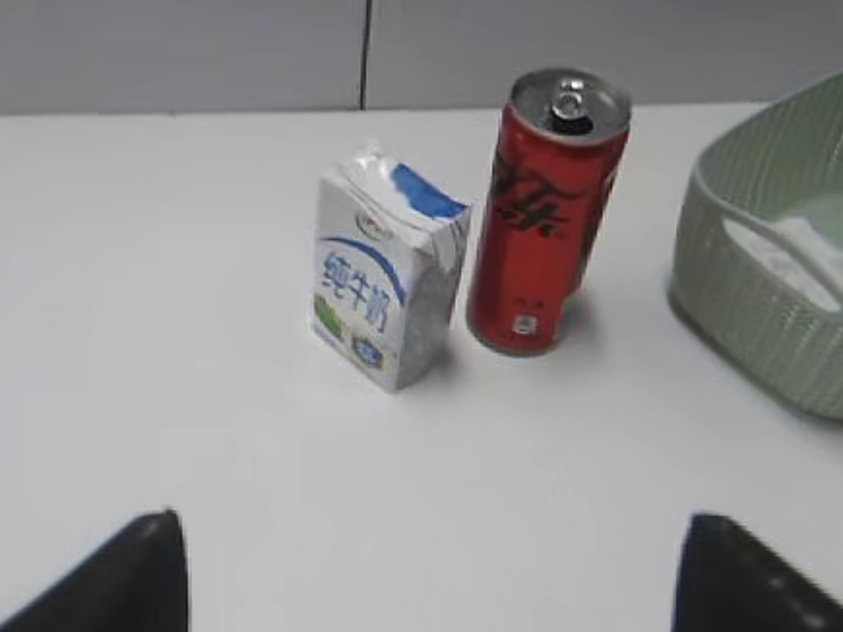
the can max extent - 5.7 in
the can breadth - 2.0 in
